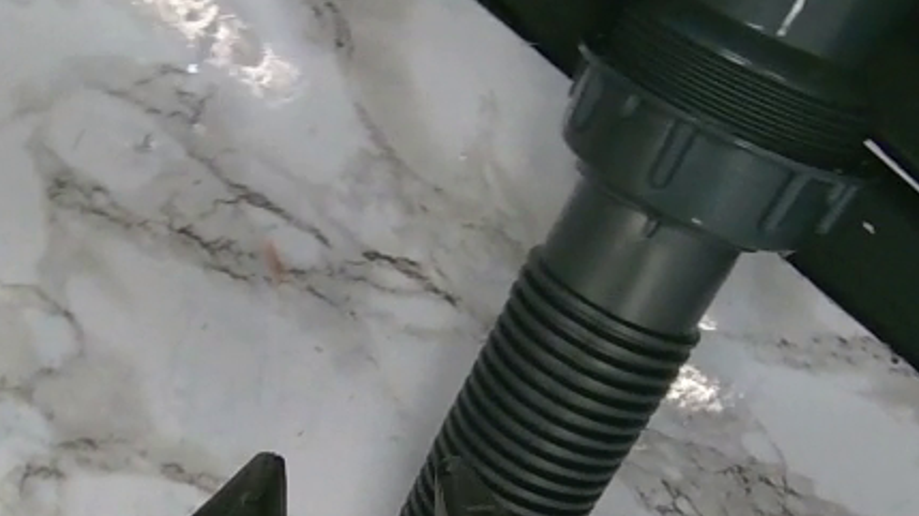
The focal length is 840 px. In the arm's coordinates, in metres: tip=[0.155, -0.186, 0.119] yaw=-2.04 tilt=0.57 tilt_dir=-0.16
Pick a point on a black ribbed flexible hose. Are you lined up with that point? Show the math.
Black ribbed flexible hose: at (566, 386)
Spot straight below the gripper: (445, 320)
Error right in the image ≈ 0.034 m
Error up in the image ≈ 0.001 m
Image right, in the arm's axes = (cos(yaw), sin(yaw)) = (cos(-2.04), sin(-2.04)) = (-0.452, -0.892)
Image up, in the arm's axes = (-sin(yaw), cos(yaw)) = (0.892, -0.452)
Move = error right · image right + error up · image up = 0.034 · (-0.452, -0.892) + 0.001 · (0.892, -0.452) = (-0.014, -0.031) m
Target = tip + move = (0.155, -0.186) + (-0.014, -0.031) = (0.141, -0.217) m
Distance to move = √((-0.014)² + (-0.031)²) = 0.034 m
Lined up (within 0.02 m)? 0.034 ≥ 0.02, so no
